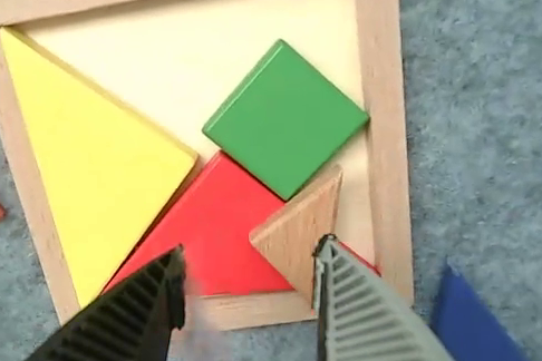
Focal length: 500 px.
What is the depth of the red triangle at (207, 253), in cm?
16.8
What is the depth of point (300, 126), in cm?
14.8
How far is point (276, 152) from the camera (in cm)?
15.0
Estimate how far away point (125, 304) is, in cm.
10.6
